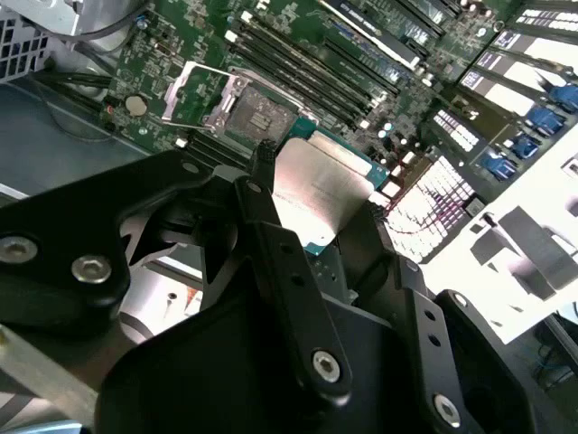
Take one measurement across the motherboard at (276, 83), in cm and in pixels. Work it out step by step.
True size ≈ 33.3 cm
Edge pixels: (112, 83), (454, 83)
Apparent size = 454 - 112 = 342 px
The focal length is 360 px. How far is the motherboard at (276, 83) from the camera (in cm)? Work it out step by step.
Distance from the camera = focal length × true size / apparent size = 360 × 33.3 / 342 = 35.1 cm
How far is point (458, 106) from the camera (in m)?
0.303
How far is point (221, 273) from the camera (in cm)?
9.7
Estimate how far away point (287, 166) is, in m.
0.141
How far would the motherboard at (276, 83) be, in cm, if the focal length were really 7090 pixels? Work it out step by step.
Distance from the camera = focal length × true size / apparent size = 7090 × 33.3 / 342 = 690.3 cm
